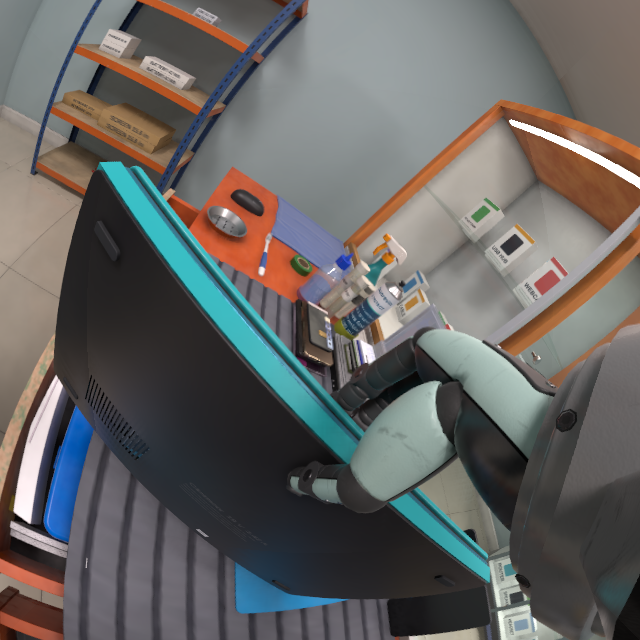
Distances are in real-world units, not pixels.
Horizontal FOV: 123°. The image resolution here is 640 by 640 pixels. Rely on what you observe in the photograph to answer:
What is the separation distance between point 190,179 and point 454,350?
1966 millimetres

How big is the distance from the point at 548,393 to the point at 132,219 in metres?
0.153

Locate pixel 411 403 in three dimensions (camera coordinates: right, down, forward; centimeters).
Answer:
(2.4, 2.2, 7.5)

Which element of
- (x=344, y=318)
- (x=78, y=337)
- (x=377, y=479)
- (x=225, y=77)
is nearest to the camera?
(x=377, y=479)

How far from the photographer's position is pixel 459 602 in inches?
9.87

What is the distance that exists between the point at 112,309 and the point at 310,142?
174.3cm

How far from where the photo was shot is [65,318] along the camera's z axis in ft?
0.518

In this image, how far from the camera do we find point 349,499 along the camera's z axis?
0.079 meters

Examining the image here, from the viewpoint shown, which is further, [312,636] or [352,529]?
[312,636]

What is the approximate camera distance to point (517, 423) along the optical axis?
49 mm

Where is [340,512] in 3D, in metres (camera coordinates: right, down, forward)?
(0.011, 0.099, 0.131)

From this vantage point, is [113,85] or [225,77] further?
[113,85]

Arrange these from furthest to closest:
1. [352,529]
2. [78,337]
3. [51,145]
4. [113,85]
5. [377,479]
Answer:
1. [51,145]
2. [113,85]
3. [78,337]
4. [352,529]
5. [377,479]

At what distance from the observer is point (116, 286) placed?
12.2 cm

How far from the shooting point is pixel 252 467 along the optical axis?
137 millimetres

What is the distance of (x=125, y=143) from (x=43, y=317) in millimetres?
903

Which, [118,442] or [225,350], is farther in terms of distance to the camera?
[118,442]

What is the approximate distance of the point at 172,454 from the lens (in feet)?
0.541

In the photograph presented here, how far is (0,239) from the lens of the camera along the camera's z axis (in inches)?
29.19

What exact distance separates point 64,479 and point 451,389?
37.3 cm

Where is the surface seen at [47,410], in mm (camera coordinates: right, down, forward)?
(-314, 104, 229)

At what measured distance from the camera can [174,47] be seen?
1004mm

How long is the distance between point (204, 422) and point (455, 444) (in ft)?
0.387
